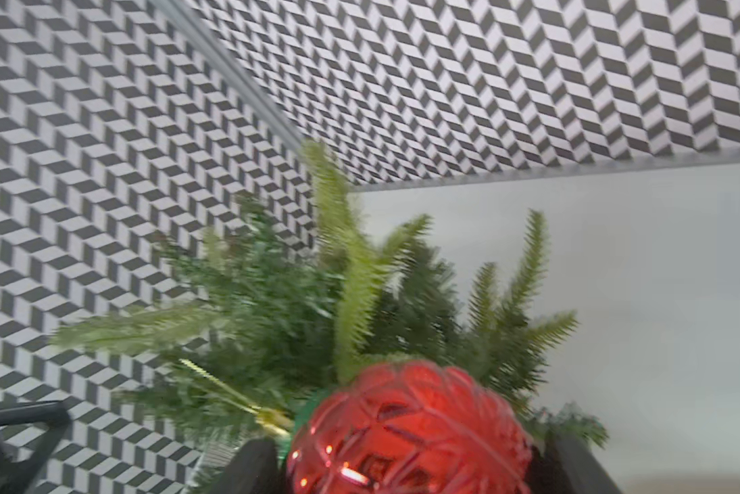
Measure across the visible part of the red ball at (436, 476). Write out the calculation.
True span ≈ 3.9 cm
Opposite edges: (285, 476), (524, 476)
Apparent span = 524 − 285 = 239 px
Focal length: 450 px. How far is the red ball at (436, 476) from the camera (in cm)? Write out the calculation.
Depth = focal length × true span / apparent span = 450 × 3.9 / 239 = 7.3 cm
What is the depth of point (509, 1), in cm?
48.3
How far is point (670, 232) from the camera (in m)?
0.505
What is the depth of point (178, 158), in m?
0.797
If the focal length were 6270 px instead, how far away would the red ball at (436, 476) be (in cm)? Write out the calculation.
Depth = focal length × true span / apparent span = 6270 × 3.9 / 239 = 102.3 cm
